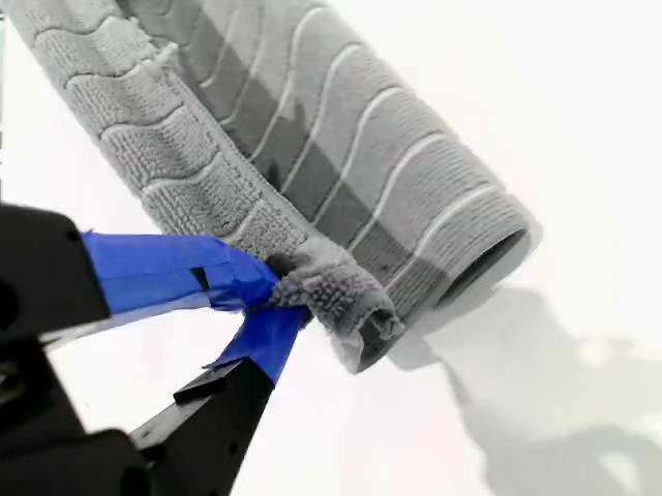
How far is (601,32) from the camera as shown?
144 mm

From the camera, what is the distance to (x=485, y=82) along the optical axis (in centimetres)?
16.9

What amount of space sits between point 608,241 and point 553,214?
0.019 meters

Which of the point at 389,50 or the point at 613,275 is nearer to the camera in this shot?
the point at 613,275

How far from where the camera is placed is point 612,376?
0.161 meters

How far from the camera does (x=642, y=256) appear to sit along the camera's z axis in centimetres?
14.8

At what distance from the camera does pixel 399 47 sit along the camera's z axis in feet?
0.615

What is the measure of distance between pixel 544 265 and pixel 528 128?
0.049 metres

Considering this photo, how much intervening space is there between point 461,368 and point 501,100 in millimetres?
104

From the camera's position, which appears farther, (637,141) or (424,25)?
(424,25)

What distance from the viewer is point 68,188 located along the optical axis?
1.364ft

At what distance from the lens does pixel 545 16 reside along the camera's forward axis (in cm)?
15.3

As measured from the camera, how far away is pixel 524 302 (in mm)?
175

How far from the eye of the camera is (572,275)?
16.3cm

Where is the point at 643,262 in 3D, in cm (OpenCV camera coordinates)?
(9.8, 0.5, 14.9)

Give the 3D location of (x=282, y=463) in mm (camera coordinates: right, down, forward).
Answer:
(-25, 103, 223)

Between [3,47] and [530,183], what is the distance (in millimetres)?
524

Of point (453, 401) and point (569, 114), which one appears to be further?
point (453, 401)

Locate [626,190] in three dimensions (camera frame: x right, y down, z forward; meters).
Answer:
(0.092, -0.018, 0.148)

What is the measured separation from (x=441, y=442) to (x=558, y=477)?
0.044m
